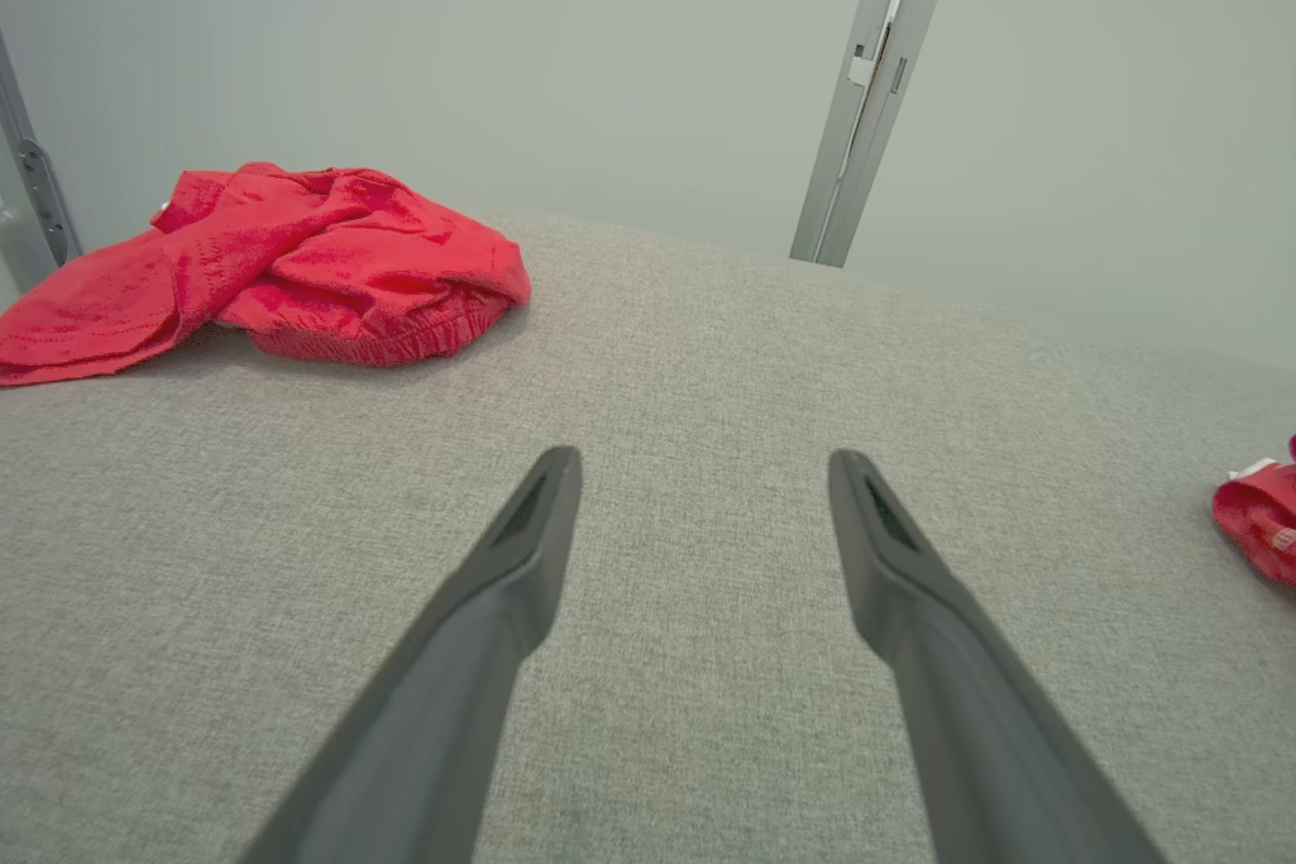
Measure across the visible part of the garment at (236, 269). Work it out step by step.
Actual span ≈ 22.1 cm
Edges: (41, 282), (517, 251)
Span in pixels = √((517 − 41)² + (282 − 251)²) = 477 px
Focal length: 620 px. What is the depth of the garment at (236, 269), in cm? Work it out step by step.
Distance from the camera = focal length × actual span / span in pixels = 620 × 22.1 / 477 = 28.7 cm
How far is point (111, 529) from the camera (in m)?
0.194
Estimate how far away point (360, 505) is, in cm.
21.6
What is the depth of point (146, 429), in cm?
22.9
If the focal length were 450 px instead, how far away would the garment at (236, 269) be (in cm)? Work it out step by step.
Distance from the camera = focal length × actual span / span in pixels = 450 × 22.1 / 477 = 20.8 cm
